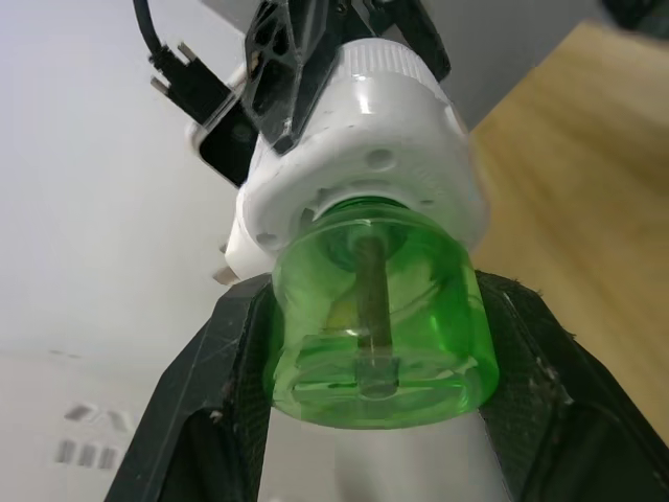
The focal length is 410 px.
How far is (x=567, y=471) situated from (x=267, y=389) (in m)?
0.05

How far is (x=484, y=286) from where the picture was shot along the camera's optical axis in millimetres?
79

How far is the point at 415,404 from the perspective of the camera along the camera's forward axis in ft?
0.25

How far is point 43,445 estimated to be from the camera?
6.78 inches

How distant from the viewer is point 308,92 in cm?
8.6

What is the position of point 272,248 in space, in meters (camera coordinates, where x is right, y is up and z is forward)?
(-0.015, 0.001, 0.099)

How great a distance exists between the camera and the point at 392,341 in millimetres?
69

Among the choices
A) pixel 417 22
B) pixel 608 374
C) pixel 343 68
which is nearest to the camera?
pixel 608 374

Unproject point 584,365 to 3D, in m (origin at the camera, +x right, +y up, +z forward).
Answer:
(0.038, -0.017, 0.063)

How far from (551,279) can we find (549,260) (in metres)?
0.02

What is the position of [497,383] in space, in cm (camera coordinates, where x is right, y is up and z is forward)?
(2.9, -2.3, 7.3)

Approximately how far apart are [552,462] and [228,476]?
5.0 centimetres

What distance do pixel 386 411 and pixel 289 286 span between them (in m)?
0.03

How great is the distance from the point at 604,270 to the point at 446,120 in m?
0.28

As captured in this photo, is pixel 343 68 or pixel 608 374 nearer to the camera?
pixel 608 374

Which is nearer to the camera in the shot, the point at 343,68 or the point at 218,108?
the point at 343,68

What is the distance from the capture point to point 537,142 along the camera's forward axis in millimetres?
414

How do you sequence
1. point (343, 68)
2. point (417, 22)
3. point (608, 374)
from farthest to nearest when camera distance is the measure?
point (417, 22) → point (343, 68) → point (608, 374)

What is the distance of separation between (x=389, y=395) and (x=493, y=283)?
0.096 ft

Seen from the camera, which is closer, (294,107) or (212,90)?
(294,107)

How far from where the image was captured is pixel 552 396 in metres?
0.06

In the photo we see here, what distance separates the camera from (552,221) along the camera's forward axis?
0.36 meters

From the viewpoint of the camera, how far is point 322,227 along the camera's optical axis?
76mm
